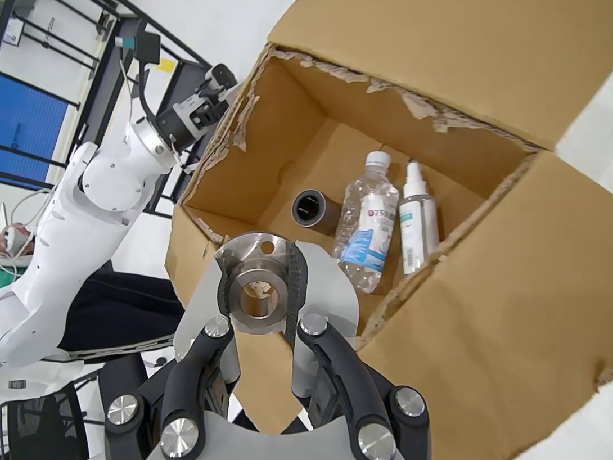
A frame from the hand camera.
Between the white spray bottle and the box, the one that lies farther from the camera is the white spray bottle.
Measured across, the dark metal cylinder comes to 46 millimeters.
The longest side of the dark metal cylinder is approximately 66 millimeters.
